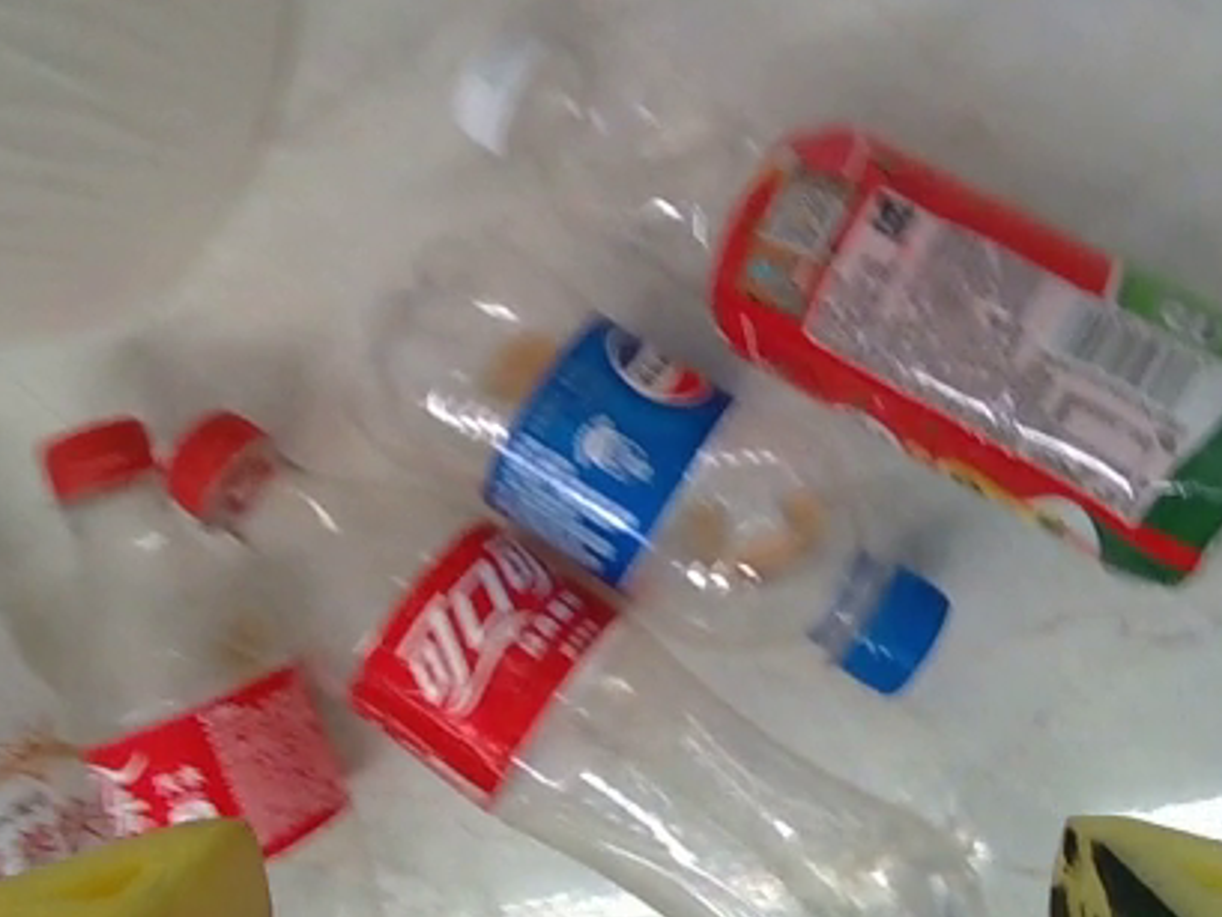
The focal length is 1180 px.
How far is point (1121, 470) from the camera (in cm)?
23.5
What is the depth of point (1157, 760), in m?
0.302
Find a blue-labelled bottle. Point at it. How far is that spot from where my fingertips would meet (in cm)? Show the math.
Where the fingertips would meet: at (656, 879), depth ≈ 9.3 cm
Blue-labelled bottle: at (608, 449), depth ≈ 27.2 cm
Forward = object depth − fingertip depth = 27.2 − 9.3 = 17.9 cm
Right of the fingertips ≈ -0.8 cm
Down from the fingertips ≈ -3.2 cm
Straight-line distance = √(forward² + right² + down²) = √(17.9² + (-0.8)² + (-3.2)²) = 18.2 cm
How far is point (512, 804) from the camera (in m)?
0.289
